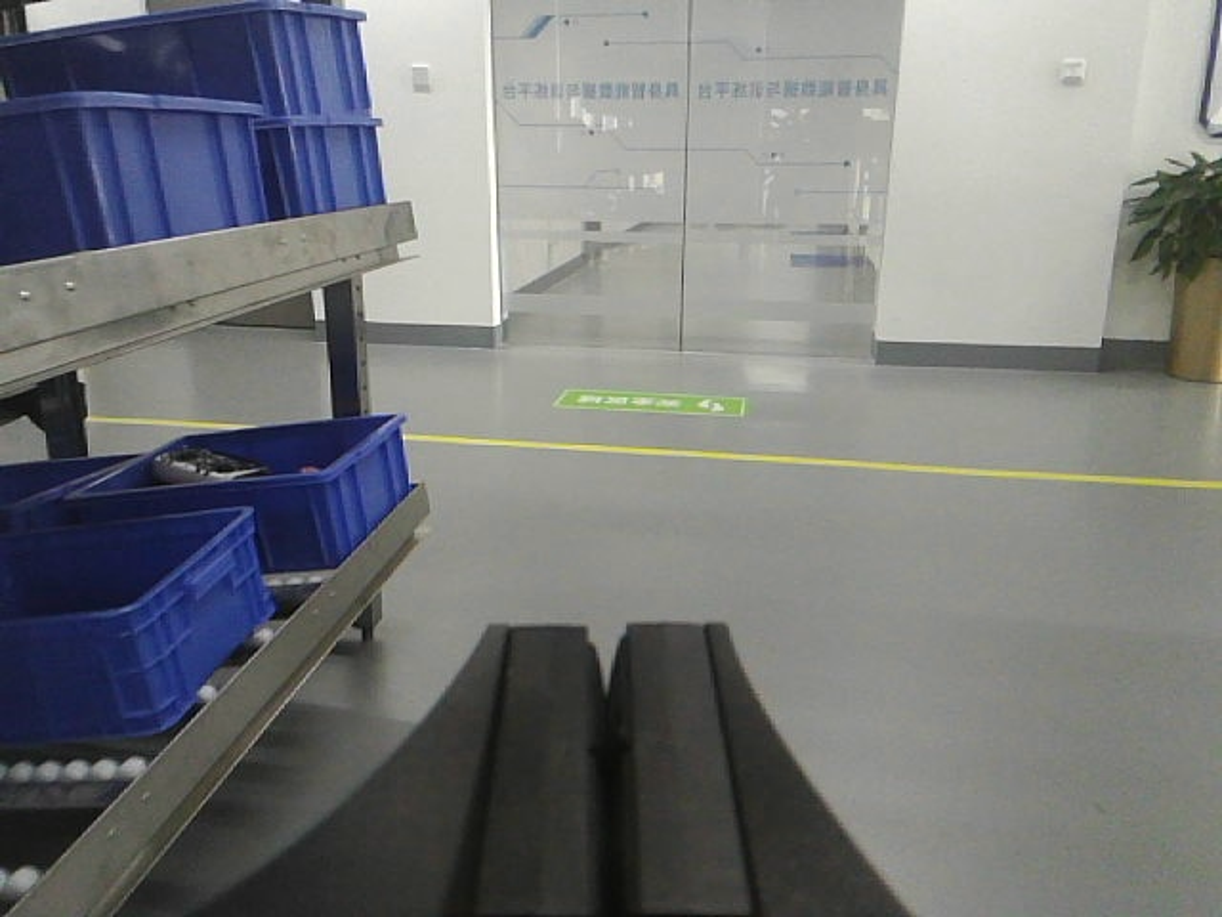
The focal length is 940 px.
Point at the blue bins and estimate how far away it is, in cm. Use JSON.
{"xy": [268, 488], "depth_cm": 154.9}
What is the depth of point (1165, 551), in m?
2.442
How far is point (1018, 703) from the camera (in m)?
1.781
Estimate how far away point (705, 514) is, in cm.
268.5
